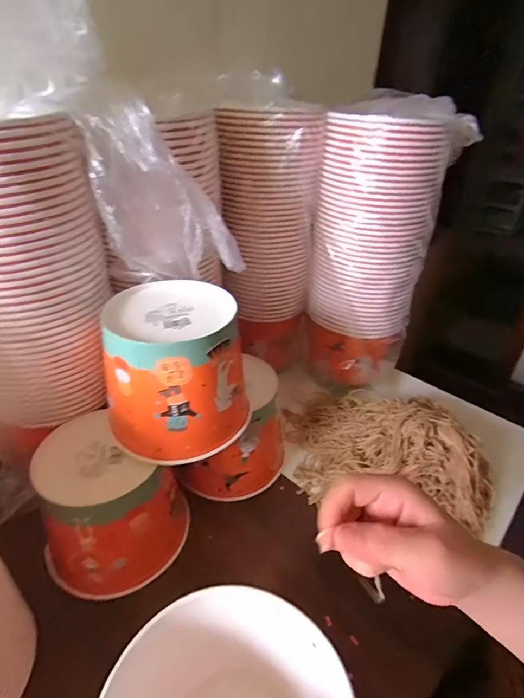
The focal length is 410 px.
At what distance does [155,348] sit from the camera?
1.188 ft

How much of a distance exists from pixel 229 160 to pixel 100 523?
1.531 ft

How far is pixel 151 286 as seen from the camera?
446mm

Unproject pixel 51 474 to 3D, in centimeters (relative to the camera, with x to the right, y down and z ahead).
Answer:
(-20.7, 12.4, 40.3)

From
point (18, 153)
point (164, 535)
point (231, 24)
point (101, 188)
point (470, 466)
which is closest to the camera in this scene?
point (18, 153)

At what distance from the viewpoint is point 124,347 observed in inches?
14.40

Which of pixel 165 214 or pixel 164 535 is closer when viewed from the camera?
pixel 165 214

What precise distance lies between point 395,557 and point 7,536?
50.3 centimetres

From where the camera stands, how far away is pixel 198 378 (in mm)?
383

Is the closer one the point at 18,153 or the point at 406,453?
the point at 18,153

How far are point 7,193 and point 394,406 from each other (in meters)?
0.53

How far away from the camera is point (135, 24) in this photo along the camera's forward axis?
1.779 ft

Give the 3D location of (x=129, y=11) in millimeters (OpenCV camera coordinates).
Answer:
(-174, -445, 537)

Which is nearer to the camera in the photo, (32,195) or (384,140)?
(32,195)

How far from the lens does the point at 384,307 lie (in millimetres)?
605

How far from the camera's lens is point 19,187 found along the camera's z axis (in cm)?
34.1

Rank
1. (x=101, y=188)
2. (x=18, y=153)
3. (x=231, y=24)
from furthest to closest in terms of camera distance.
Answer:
(x=231, y=24)
(x=101, y=188)
(x=18, y=153)

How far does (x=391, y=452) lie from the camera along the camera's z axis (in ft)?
1.75

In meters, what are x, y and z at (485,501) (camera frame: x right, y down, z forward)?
(0.284, 0.194, 0.520)

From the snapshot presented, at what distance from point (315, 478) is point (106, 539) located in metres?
0.28

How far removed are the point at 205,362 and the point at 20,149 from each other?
0.757ft

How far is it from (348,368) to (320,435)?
0.436ft

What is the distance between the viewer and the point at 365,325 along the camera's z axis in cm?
62.6
